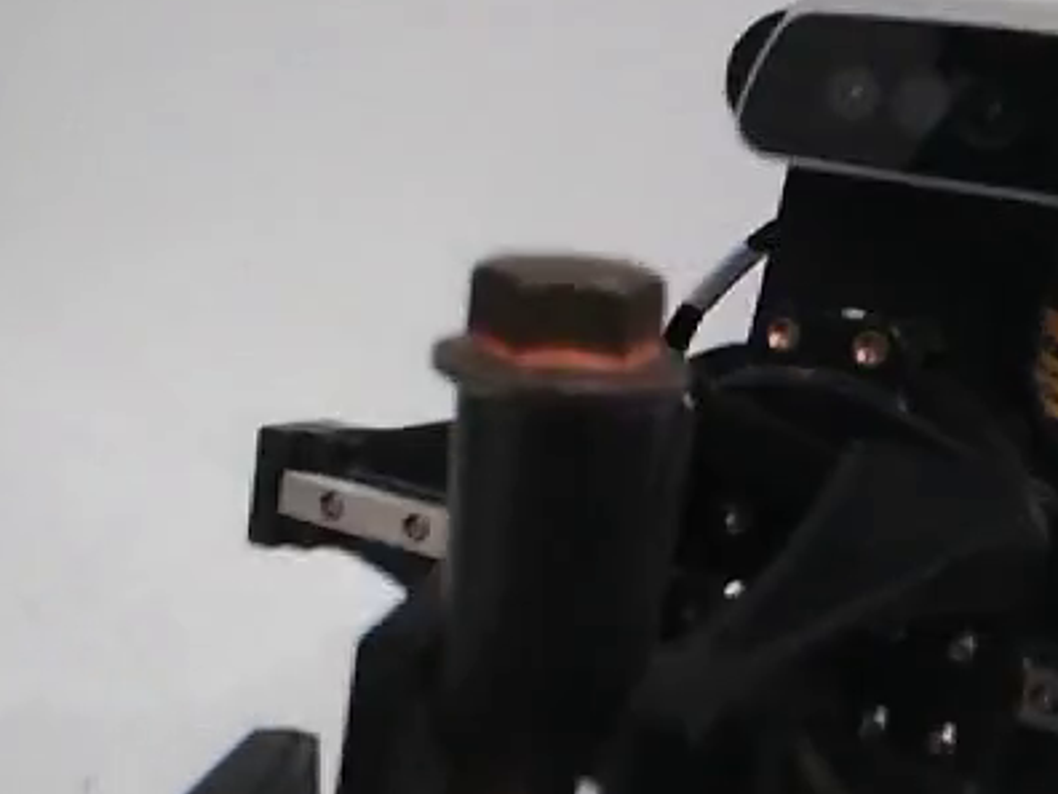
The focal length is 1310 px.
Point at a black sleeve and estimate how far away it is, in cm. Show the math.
Pixel: (562, 624)
Endpoints: (443, 646), (652, 643)
Size in the image = √((652 − 443)² + (646 − 643)²) = 209 px
True size ≈ 1.8 cm
Depth = focal length × true size / size in the image = 1310 × 1.8 / 209 = 11.3 cm
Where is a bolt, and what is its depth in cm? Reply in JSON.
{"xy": [557, 343], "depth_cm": 10.5}
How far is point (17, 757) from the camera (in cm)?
48.7
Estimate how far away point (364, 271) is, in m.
0.771
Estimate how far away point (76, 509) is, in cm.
64.4
